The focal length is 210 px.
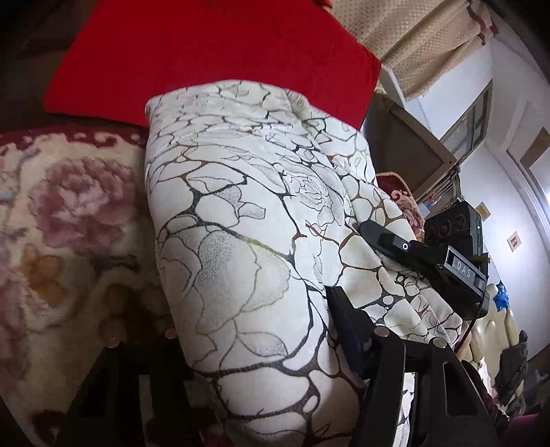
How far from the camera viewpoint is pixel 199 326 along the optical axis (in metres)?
0.071

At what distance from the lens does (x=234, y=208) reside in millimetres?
94

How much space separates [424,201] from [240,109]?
3.758ft

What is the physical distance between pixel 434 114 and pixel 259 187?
92.21 inches

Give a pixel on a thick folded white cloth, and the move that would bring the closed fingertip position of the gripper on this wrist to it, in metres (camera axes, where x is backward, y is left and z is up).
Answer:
[241,206], offset (0.034, 0.015, 0.048)

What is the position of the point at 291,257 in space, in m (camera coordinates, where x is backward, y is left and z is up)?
(-0.095, -0.008, -0.010)

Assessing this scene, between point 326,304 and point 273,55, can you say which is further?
point 273,55

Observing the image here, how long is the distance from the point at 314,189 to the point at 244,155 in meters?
0.052

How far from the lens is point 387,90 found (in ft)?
2.373

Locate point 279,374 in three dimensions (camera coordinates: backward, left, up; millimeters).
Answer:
(-64, -2, -50)

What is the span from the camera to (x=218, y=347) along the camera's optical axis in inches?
2.63

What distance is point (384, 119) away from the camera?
2.663 ft

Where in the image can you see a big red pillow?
(206,52)

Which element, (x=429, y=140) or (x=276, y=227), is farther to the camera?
(x=429, y=140)

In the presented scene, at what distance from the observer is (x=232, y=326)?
0.229ft

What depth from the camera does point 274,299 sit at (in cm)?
7.8

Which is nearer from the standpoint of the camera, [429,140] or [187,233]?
[187,233]

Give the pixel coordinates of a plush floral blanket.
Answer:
(69, 224)

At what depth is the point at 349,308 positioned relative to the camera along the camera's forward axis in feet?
0.310

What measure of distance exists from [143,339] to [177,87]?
0.420 m
